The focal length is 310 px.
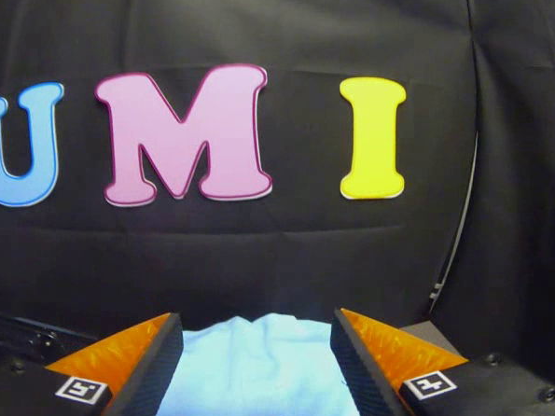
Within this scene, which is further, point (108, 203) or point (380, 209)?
point (380, 209)

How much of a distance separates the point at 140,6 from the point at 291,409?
82.2 centimetres

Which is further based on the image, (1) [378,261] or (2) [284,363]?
(1) [378,261]

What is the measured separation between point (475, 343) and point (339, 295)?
49.1 centimetres

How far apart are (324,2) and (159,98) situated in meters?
0.446

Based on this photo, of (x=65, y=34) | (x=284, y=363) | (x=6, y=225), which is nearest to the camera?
(x=284, y=363)

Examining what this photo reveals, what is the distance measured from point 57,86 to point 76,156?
196 mm

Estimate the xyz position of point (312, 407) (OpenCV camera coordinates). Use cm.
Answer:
(3.6, 21.2, 22.4)

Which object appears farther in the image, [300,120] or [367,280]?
[367,280]

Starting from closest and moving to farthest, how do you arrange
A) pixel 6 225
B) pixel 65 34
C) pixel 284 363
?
pixel 284 363 < pixel 65 34 < pixel 6 225

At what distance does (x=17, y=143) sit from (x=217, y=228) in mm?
546

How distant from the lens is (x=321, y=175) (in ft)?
2.090

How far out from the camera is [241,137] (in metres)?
0.591

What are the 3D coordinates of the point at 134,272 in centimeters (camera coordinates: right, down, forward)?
(-32.2, 17.6, 63.3)

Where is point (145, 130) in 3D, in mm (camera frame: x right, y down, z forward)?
(-265, -178, 558)

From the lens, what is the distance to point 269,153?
608 millimetres

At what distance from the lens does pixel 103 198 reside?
1.906ft

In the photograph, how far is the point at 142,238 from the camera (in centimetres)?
61.5

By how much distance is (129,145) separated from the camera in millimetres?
561

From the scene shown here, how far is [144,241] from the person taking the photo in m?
0.618

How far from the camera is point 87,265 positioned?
61.2 cm

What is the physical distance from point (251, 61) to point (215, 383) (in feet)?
2.029

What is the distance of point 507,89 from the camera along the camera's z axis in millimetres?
552
